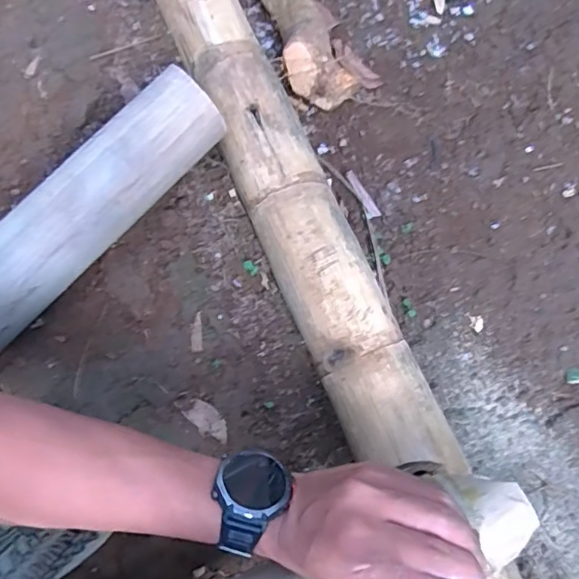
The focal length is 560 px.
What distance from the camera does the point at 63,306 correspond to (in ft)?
1.664

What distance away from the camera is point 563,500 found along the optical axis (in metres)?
0.570

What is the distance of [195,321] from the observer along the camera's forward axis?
51.5 cm

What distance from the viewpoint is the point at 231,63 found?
54.2 cm

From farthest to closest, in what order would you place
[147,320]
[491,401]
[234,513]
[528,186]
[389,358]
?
[528,186] > [491,401] > [147,320] > [389,358] > [234,513]

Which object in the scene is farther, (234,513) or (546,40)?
(546,40)

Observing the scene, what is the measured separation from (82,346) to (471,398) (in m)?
0.410

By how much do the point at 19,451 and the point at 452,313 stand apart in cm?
48.0

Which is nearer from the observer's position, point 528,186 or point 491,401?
point 491,401

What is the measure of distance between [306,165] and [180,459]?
11.51 inches

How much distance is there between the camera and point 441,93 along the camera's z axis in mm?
711

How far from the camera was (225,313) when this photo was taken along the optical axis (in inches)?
20.56

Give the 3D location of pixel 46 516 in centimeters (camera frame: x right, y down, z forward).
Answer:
(-14.3, 13.4, 31.5)

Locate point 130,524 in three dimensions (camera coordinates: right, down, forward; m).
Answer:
(-0.097, 0.144, 0.326)

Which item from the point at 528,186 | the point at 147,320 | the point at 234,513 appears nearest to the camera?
the point at 234,513

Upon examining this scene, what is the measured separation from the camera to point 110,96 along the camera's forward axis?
564mm

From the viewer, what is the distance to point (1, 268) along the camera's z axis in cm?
44.5

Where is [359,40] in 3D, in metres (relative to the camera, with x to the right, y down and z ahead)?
(0.086, -0.304, 0.727)

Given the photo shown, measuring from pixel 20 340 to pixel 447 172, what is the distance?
0.503 m

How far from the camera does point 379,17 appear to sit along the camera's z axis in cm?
73.3

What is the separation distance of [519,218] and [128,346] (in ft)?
1.537

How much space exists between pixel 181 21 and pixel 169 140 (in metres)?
0.162
